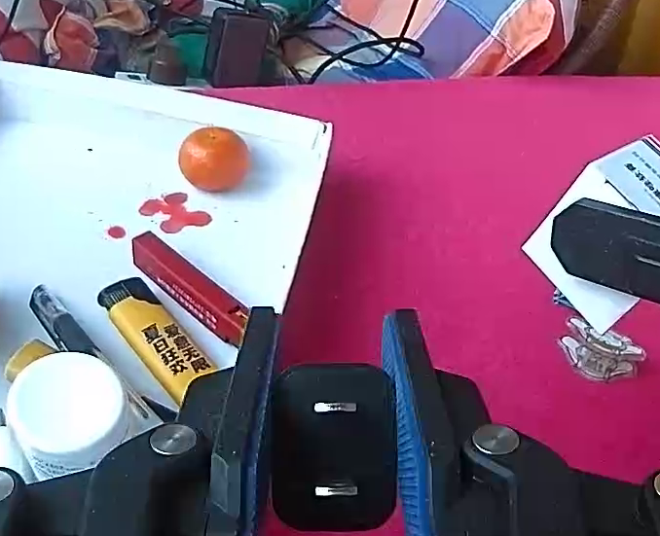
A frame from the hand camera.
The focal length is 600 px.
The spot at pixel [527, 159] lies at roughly 42.8 centimetres from the camera.
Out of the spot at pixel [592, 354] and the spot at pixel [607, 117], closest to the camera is the spot at pixel [592, 354].
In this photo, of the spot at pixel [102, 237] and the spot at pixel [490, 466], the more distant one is the spot at pixel [102, 237].
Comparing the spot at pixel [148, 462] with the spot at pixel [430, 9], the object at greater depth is the spot at pixel [430, 9].
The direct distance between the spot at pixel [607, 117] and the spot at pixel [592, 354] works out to 31.9 centimetres.
